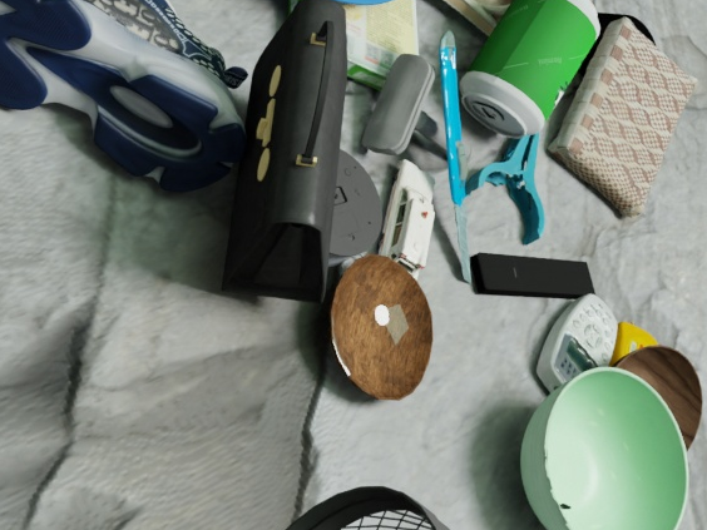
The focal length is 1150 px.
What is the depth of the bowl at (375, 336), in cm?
87.9
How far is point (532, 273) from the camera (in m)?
1.036
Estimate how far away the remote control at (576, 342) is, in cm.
103.0
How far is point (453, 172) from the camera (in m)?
0.979
